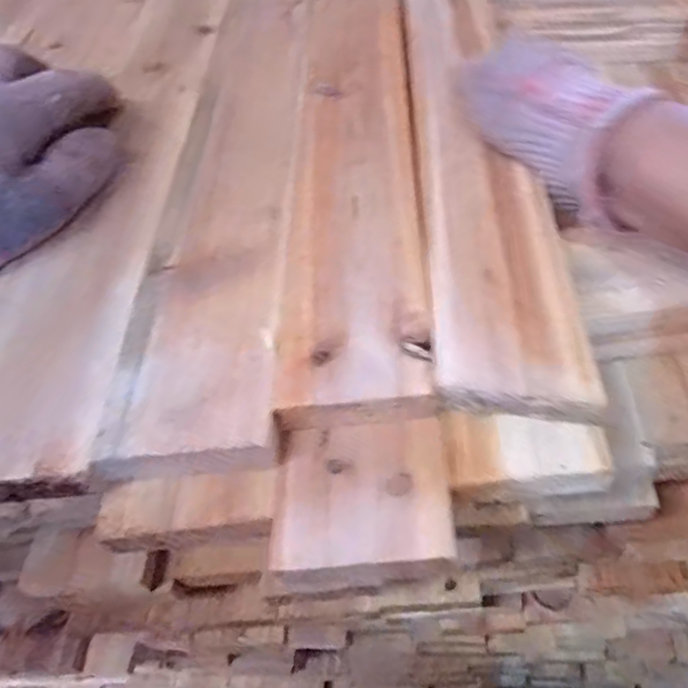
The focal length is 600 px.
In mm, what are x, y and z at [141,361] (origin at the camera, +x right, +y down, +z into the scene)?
(-76, 6, 249)

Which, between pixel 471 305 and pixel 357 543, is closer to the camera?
pixel 357 543

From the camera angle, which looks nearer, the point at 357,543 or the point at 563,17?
the point at 357,543

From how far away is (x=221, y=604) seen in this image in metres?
0.39

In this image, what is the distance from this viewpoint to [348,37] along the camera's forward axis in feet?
1.29

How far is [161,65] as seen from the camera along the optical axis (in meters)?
0.39

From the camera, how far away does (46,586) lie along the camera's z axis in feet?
1.16

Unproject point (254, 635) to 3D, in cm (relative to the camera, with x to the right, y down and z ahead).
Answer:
(-5.0, 17.7, 39.7)

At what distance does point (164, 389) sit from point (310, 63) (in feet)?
0.80

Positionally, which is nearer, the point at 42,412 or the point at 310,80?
the point at 42,412

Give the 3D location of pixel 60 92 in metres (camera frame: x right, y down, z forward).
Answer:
(-0.134, -0.123, 0.306)

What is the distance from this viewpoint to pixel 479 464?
0.22m

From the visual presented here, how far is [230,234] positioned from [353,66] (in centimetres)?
16.3

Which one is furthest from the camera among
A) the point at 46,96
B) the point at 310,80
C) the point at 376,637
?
the point at 376,637

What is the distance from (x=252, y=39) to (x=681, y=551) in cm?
41.6

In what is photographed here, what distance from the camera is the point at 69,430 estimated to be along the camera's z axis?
233 millimetres

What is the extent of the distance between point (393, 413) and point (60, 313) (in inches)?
5.68

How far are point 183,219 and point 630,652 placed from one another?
583 millimetres

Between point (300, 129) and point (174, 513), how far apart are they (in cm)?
20.8

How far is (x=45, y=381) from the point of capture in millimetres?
248

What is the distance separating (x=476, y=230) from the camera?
0.27m

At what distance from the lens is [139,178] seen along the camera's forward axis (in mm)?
316

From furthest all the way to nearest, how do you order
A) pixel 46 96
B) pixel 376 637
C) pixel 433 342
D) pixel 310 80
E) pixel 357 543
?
pixel 376 637 > pixel 310 80 > pixel 46 96 > pixel 433 342 > pixel 357 543
